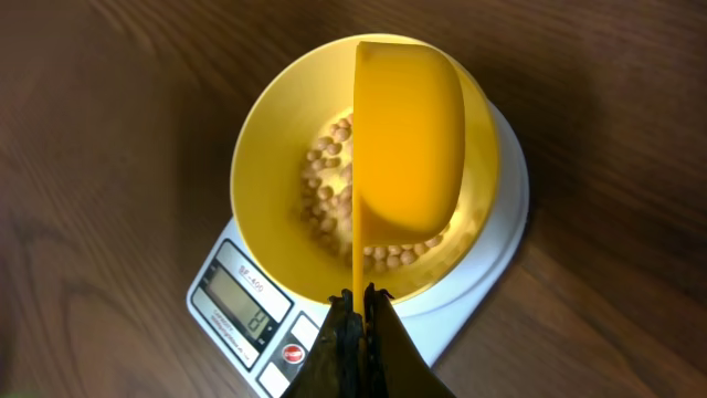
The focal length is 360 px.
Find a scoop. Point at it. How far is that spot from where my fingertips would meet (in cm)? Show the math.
Where the fingertips would meet: at (349, 328), depth: about 9.5 cm
Scoop: at (409, 100), depth: about 9.4 cm
Ahead = object depth - fingertip depth = 9.4 - 9.5 = -0.1 cm
Right of the fingertips: about 1.6 cm
Down from the fingertips: about -6.0 cm
Distance = sqrt(ahead^2 + right^2 + down^2) = sqrt((-0.1)^2 + 1.6^2 + (-6.0)^2) = 6.2 cm
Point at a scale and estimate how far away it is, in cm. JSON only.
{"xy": [261, 322], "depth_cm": 22.1}
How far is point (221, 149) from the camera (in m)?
0.285
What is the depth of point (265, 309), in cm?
22.1
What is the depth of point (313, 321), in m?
0.207
